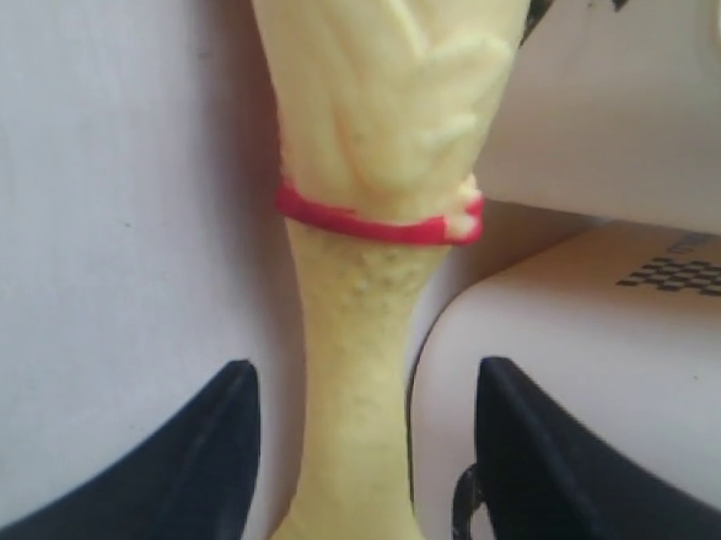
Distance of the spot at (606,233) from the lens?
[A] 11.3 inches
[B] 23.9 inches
A
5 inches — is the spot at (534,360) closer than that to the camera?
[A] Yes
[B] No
B
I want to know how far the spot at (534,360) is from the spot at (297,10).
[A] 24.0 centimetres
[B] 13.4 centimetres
B
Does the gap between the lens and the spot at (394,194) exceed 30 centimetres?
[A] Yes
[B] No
B
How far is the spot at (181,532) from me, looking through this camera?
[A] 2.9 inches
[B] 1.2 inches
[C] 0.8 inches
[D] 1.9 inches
A
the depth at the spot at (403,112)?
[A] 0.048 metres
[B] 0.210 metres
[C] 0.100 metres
C
